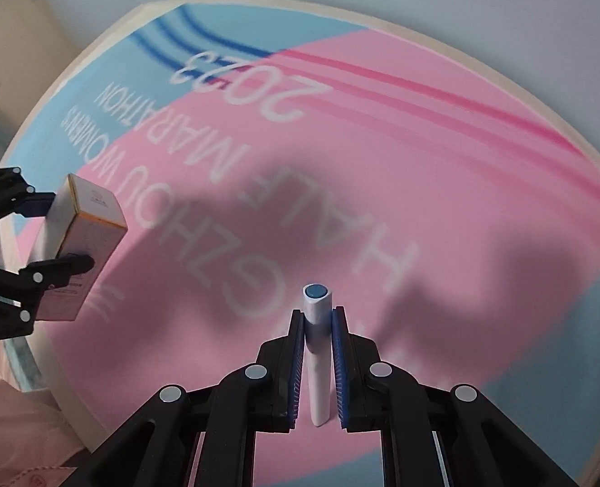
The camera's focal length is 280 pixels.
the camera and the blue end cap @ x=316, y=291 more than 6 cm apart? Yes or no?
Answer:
Yes
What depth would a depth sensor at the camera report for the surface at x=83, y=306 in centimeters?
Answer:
22.4 cm
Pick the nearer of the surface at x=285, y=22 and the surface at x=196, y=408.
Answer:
The surface at x=196, y=408
